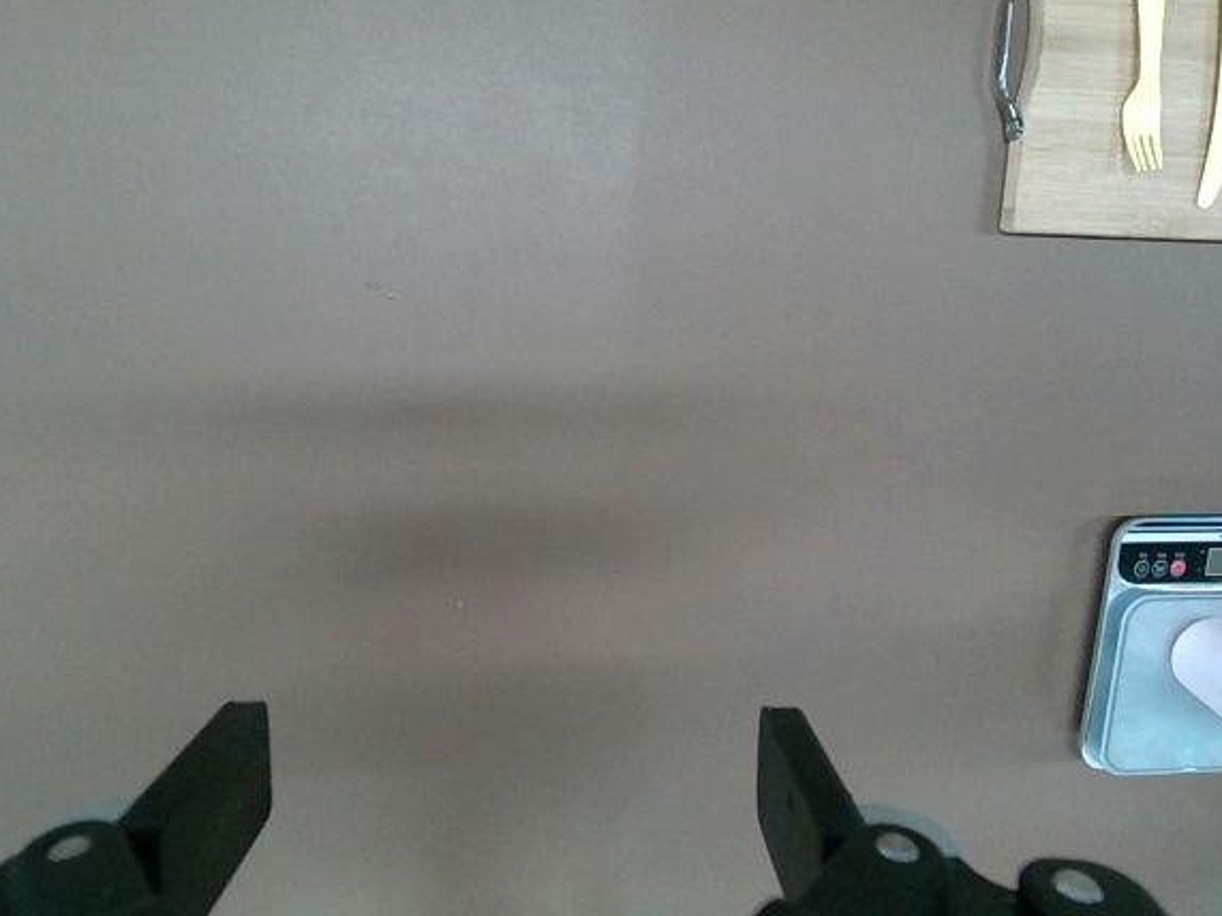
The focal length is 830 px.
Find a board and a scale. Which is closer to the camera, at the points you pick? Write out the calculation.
Board: at (1088, 125), depth ≈ 54.3 cm
Scale: at (1141, 713), depth ≈ 60.9 cm
Depths: 54.3 < 60.9
Answer: board
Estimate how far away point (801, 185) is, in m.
0.54
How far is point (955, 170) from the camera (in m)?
0.55
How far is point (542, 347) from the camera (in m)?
0.54
